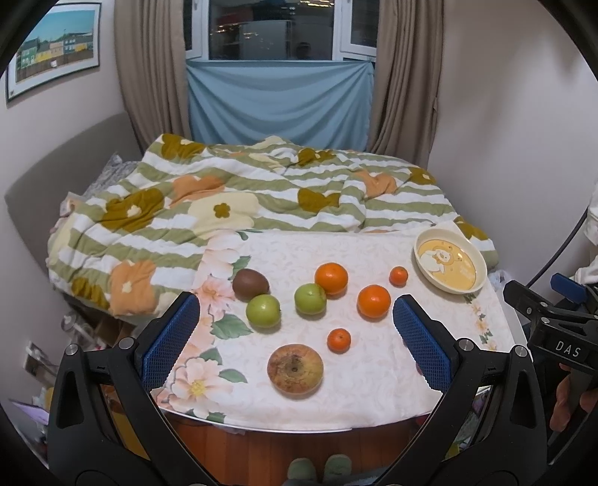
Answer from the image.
<question>What's the additional depth of the striped flowered quilt at (231, 202) compared with the kiwi at (250, 283) (centimetres)?</question>
<answer>49.3 centimetres</answer>
<question>Could you estimate how far the brown apple at (295, 369) is from the camera (centimetres)?</question>
<answer>24.4 centimetres</answer>
<question>The floral tablecloth at (373, 392) — depth (centimetres)?</question>
<answer>25.9 centimetres</answer>
<question>What's the camera depth reading for the spot at pixel (231, 405) (centimetres)?</question>
<answer>24.0 centimetres</answer>
